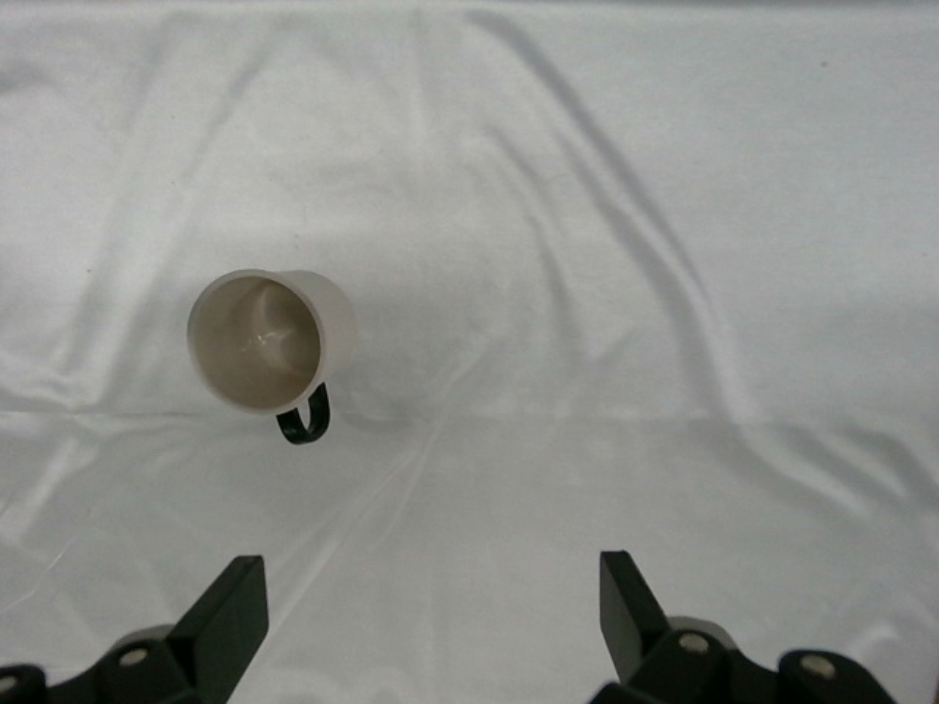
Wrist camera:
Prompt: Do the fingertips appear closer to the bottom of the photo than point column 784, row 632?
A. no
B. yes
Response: A. no

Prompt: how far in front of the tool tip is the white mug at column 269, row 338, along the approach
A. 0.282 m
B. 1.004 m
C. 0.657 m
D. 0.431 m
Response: A. 0.282 m

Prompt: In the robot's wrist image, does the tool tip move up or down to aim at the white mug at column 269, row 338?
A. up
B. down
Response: A. up

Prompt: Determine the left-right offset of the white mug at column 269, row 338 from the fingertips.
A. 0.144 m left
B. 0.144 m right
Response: A. 0.144 m left

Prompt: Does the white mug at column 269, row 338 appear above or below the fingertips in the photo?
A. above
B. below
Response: A. above

